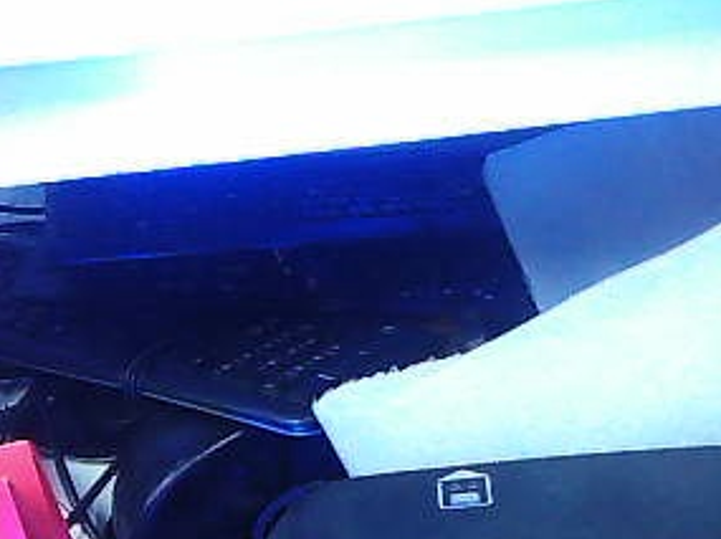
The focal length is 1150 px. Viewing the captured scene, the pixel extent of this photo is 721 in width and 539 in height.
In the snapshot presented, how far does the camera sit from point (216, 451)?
64.4cm

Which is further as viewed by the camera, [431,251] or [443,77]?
[431,251]

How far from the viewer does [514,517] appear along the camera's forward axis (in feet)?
1.536

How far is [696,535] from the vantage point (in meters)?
0.453

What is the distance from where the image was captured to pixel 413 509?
477 millimetres

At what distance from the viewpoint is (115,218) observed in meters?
0.808

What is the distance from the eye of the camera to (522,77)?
420 millimetres

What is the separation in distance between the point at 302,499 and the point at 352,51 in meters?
0.200

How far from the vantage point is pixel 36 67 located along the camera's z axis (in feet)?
1.350

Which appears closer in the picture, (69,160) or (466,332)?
(69,160)

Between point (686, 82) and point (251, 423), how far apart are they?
12.36 inches

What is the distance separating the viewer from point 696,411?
0.506m

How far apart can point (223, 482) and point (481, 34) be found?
1.126 ft

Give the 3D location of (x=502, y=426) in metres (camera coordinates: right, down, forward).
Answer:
(0.062, 0.069, 0.508)

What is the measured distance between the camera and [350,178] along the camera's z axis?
0.807 metres

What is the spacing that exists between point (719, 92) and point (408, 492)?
0.203 metres

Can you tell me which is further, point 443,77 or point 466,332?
point 466,332

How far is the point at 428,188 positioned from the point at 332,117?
364 millimetres

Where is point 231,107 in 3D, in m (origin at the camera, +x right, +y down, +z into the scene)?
(-0.048, -0.060, 0.425)

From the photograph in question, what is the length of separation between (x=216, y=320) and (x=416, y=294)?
132 mm

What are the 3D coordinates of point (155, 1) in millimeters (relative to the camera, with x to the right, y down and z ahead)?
(-69, -90, 384)
